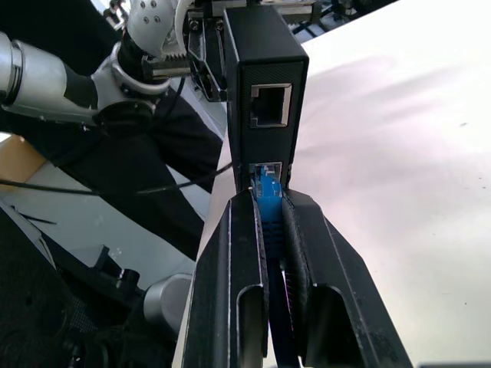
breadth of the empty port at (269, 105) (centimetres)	1
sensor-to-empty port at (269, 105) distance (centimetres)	9
